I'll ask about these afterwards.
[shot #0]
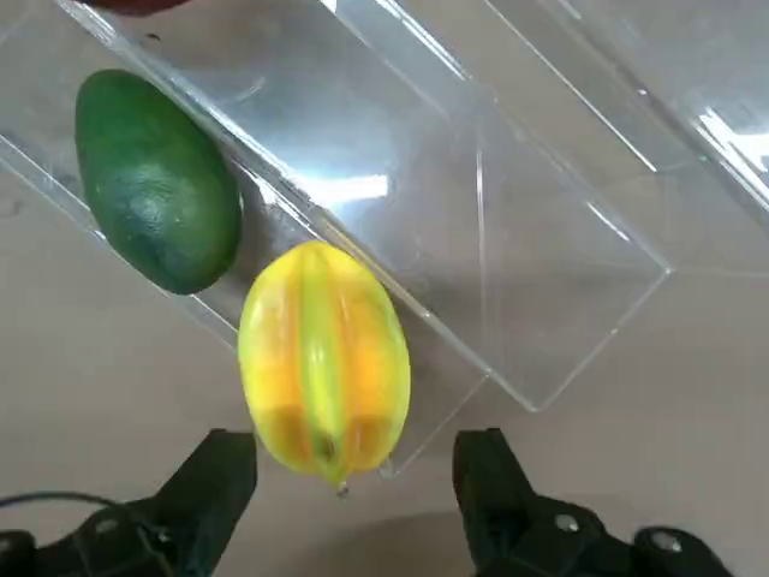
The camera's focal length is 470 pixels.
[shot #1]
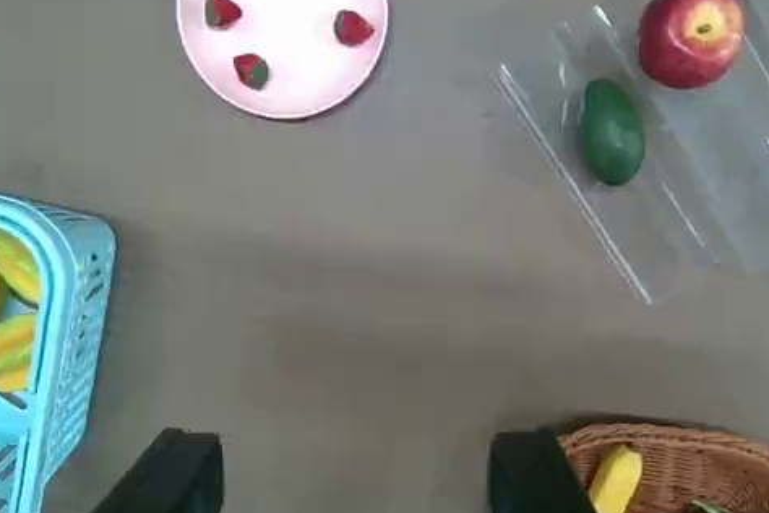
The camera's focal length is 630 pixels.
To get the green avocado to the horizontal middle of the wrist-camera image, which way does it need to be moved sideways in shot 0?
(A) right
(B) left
(A) right
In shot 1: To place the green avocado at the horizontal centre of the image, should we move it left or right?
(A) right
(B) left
(B) left
